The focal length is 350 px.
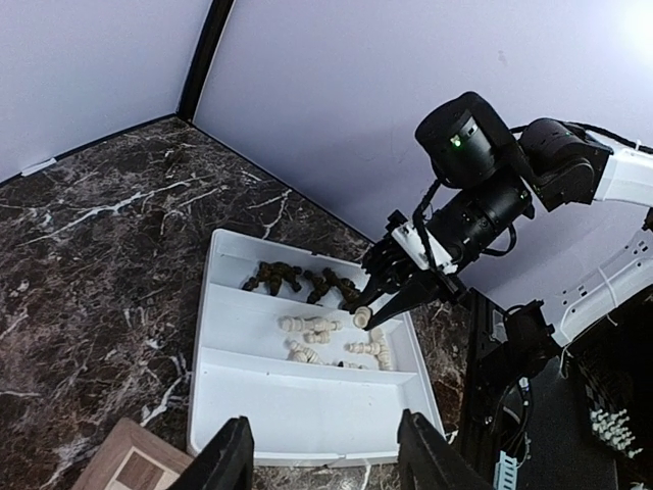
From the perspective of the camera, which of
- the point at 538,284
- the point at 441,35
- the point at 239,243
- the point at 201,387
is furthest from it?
the point at 538,284

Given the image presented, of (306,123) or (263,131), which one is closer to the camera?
(306,123)

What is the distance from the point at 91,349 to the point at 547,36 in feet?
2.425

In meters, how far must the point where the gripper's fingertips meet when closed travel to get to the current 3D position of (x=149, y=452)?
0.227

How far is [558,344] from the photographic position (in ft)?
1.253

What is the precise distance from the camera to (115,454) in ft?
0.705

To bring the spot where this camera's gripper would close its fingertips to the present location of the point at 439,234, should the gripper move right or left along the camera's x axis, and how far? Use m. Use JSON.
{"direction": "right", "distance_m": 0.106}

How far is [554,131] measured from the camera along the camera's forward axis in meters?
0.257

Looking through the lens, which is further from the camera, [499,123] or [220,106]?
[220,106]

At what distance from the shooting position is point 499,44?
443 millimetres

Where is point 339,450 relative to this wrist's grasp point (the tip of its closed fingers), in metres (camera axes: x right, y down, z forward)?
(0.020, 0.159, 0.232)

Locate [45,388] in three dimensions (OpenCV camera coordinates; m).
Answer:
(-0.250, 0.130, 0.236)

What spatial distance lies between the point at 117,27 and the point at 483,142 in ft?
1.761

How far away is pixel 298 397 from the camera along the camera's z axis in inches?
13.90

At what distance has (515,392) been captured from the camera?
0.493 metres

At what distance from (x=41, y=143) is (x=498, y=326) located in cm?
86.9

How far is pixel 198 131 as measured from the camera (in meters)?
0.646

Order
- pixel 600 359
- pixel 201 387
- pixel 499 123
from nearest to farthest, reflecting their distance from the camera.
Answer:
pixel 499 123 < pixel 201 387 < pixel 600 359

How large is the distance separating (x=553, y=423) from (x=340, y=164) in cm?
63.8

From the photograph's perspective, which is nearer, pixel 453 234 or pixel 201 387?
pixel 453 234

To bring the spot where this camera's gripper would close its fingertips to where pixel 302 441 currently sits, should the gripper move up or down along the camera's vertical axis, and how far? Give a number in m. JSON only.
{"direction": "down", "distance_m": 0.143}

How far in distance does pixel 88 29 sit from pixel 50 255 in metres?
0.328

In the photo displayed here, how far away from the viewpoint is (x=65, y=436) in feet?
0.717

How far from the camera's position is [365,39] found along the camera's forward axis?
524 millimetres

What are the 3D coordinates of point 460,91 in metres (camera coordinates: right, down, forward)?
(0.237, -0.256, 0.508)

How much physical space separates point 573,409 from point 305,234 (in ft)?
2.129

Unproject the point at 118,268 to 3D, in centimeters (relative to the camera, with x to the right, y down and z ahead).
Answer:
(-23.2, 2.6, 36.5)
